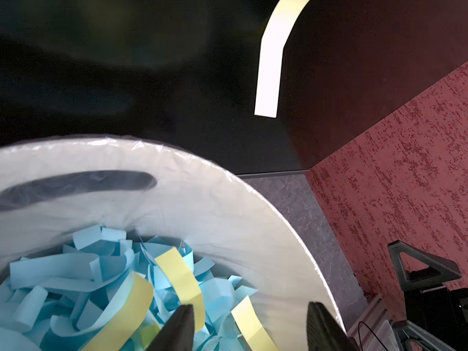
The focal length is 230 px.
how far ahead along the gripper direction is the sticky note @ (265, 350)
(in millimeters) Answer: 60 mm.
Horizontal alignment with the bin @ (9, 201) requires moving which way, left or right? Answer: Left, as far as I can tell.
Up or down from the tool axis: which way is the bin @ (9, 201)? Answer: The gripper should go up.
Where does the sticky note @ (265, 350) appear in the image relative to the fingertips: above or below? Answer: The sticky note @ (265, 350) appears below the fingertips in the image.
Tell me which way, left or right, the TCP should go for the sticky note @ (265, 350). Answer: Right, I think.
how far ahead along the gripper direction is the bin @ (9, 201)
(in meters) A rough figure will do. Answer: Around 0.04 m forward.
